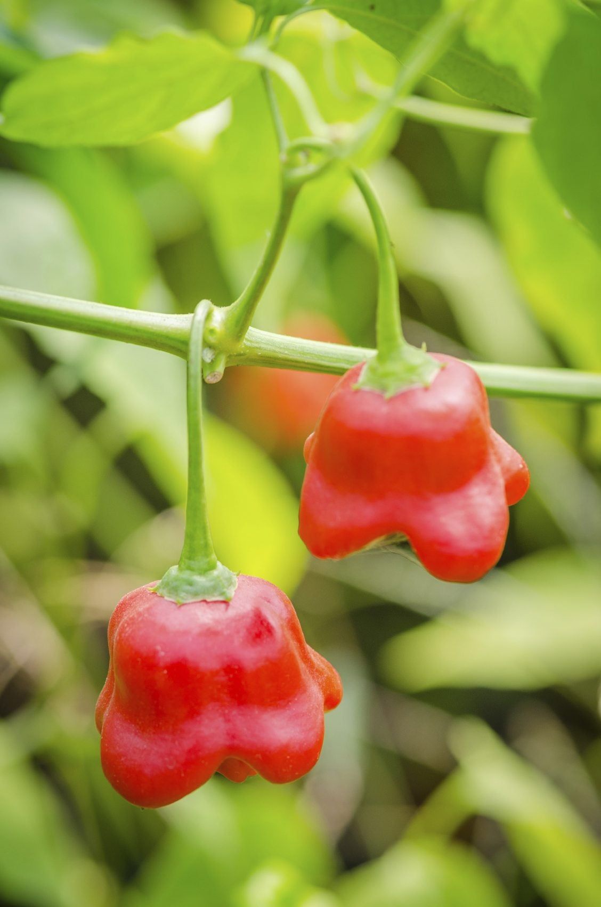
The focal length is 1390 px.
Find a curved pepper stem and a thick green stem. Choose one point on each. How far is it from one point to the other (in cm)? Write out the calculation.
Curved pepper stem: at (199, 533), depth ≈ 25.3 cm
Thick green stem: at (385, 275), depth ≈ 23.9 cm
Difference in the image plane ≈ 5.6 cm
Depth difference = 25.3 - 23.9 = 1.4 cm
Distance = √(difference in the image plane² + depth difference²) = √(5.6² + 1.4²) = 5.8 cm
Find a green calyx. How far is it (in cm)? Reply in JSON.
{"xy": [197, 585], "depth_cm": 24.5}
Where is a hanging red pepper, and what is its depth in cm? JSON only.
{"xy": [209, 665], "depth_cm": 23.9}
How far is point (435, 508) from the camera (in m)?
0.236
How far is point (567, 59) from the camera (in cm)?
23.0
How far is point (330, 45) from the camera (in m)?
0.364
